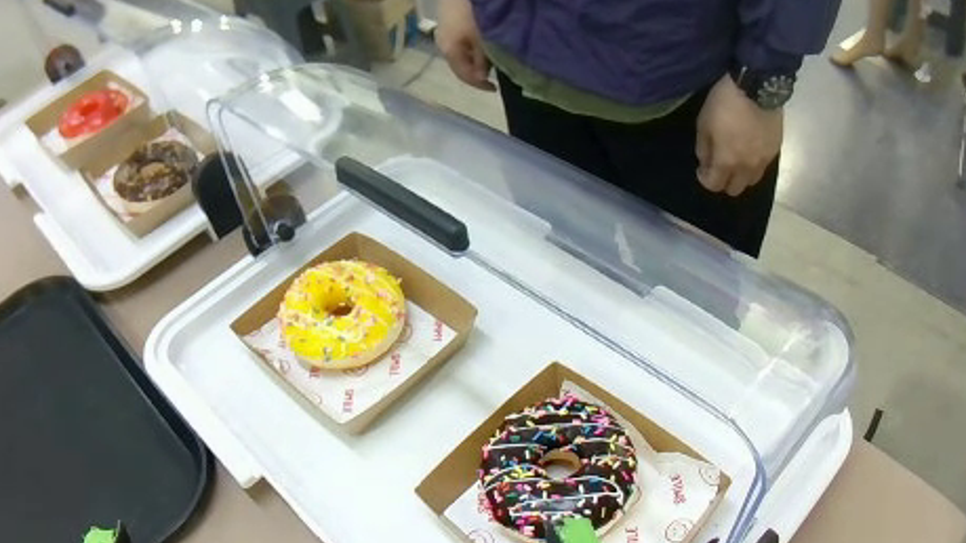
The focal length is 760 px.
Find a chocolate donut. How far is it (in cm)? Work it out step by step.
Location: (567, 430)
Endpoints: (480, 478), (634, 454)
Span in the image = √((634 − 480)² + (478 − 454)²) = 156 px
Physical span ≈ 9.2 cm
Depth = focal length × physical span / span in the image = 760 × 9.2 / 156 = 44.8 cm
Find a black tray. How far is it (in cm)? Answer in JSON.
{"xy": [30, 436], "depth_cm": 57.6}
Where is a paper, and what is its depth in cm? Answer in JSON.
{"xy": [341, 394], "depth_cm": 53.1}
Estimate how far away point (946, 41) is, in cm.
203.3
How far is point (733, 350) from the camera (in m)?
0.323
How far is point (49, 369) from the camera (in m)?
0.623
